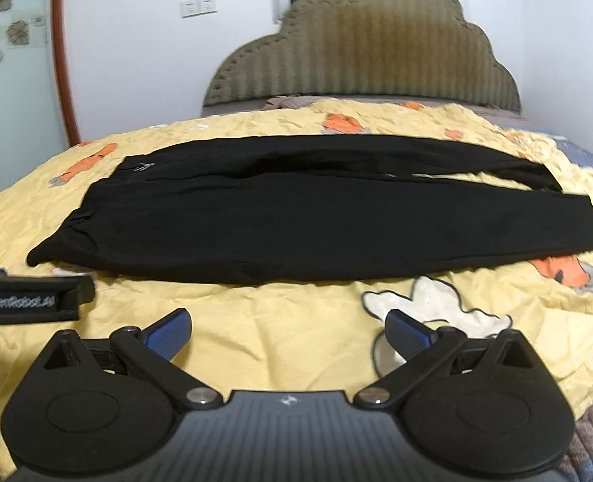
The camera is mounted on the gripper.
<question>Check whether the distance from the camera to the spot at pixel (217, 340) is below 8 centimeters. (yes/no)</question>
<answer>no</answer>
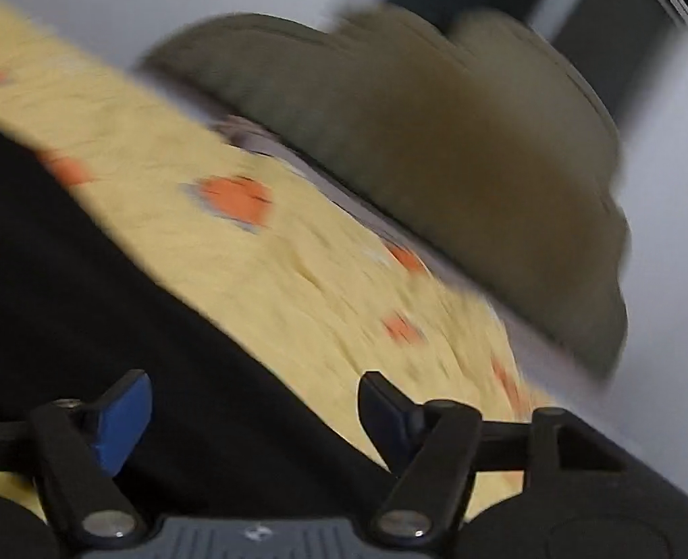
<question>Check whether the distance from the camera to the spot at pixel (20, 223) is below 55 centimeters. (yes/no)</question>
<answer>yes</answer>
